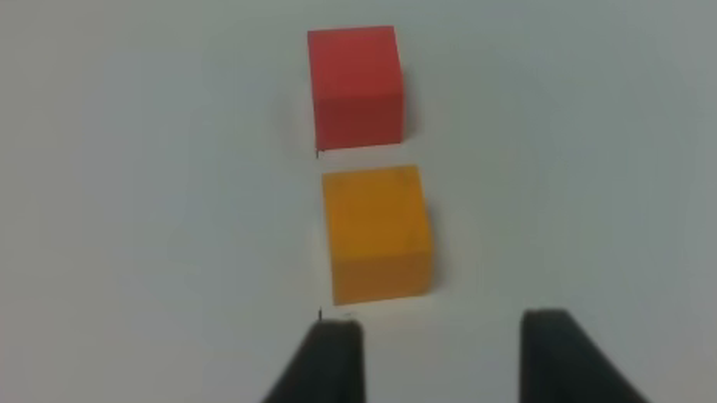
<question>Going from the top of the image toward the bottom, which do you get to later: the orange cube at (377, 230) or the red cube at (357, 81)?</question>
<answer>The orange cube.</answer>
<question>If rows were numbered upward starting from the bottom edge, which of the red cube at (357, 81) or the orange cube at (377, 230) would be in a lower-numbered row?</question>
<answer>The orange cube.</answer>
